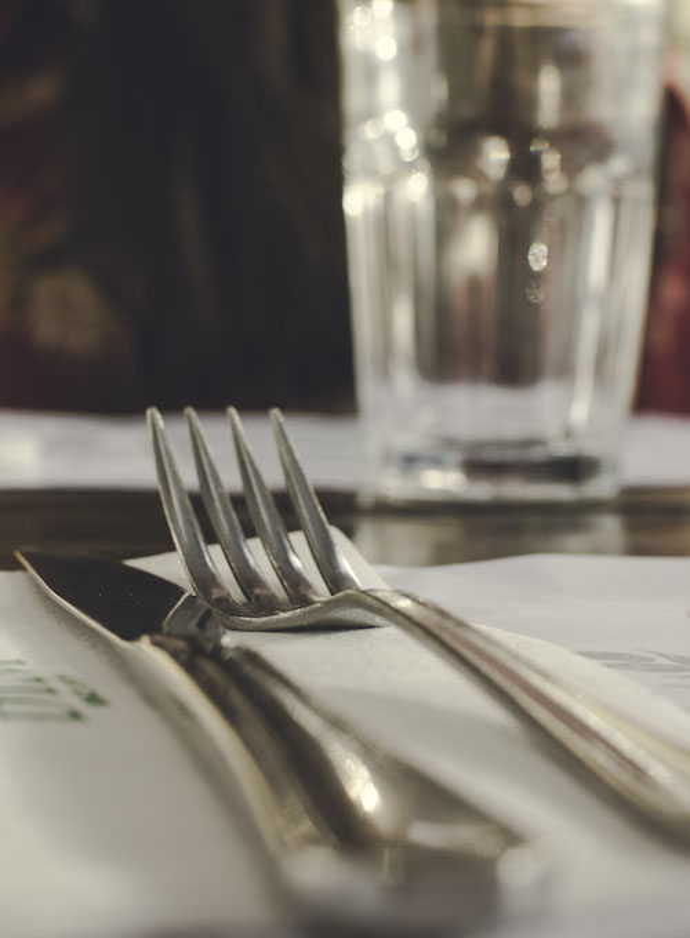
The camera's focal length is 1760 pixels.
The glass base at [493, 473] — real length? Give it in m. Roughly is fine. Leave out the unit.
0.06
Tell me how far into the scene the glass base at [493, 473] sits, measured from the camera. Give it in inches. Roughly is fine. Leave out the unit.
17
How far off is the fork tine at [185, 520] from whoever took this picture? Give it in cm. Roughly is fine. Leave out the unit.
30
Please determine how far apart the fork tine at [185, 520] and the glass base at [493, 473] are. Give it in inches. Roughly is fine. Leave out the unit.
6
